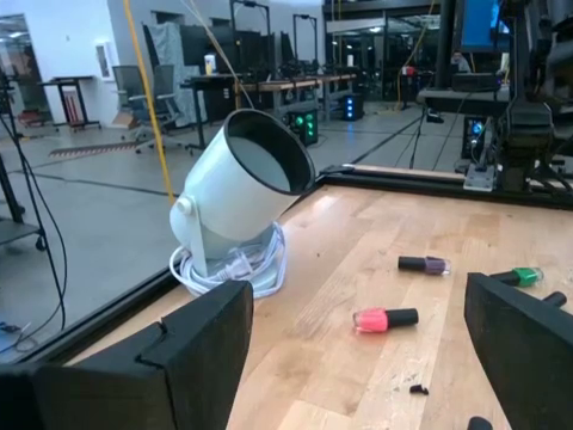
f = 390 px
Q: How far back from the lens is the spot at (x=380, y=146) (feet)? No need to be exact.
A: about 15 feet
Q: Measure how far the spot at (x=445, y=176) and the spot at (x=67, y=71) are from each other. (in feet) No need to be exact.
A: about 21 feet
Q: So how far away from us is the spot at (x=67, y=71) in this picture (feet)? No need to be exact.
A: about 19 feet
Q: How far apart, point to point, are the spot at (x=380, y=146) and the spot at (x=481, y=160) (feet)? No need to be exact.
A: about 13 feet
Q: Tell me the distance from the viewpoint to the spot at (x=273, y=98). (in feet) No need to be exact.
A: about 16 feet
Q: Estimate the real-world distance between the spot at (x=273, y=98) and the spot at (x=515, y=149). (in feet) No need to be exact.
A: about 15 feet
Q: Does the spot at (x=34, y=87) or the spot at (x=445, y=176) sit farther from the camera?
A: the spot at (x=34, y=87)
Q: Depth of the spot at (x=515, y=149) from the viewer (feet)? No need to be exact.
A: about 2 feet
